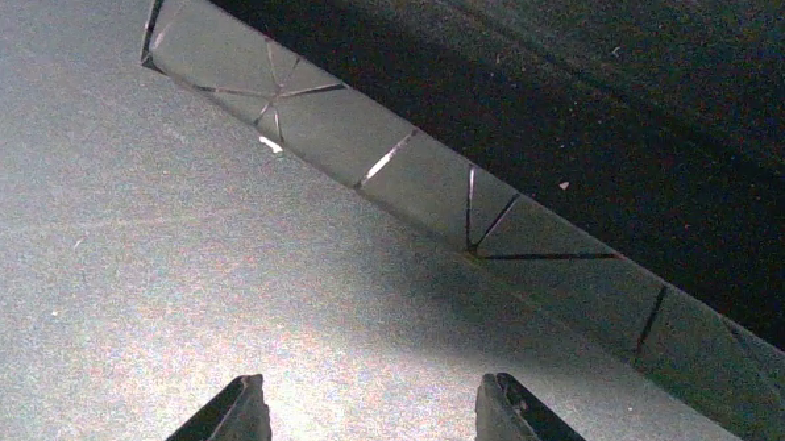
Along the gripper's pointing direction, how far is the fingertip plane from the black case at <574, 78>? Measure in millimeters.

In the gripper's forward direction, the gap from the tips to the black case at <574, 78> measures 55 millimetres.

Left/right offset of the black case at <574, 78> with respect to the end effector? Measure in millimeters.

The side-to-side move that centers the gripper on the black case at <574, 78> is 48 millimetres right.

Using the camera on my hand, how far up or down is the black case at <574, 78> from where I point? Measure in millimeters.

The gripper's vertical error to the black case at <574, 78>, expressed in its own frame, is 49 millimetres up.

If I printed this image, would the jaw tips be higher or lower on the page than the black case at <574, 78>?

The jaw tips are lower in the image.

